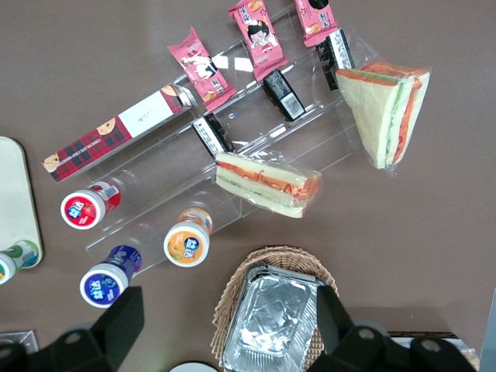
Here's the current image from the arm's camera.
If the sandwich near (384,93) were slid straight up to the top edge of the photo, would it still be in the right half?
yes

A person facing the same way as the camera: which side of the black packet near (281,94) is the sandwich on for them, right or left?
right

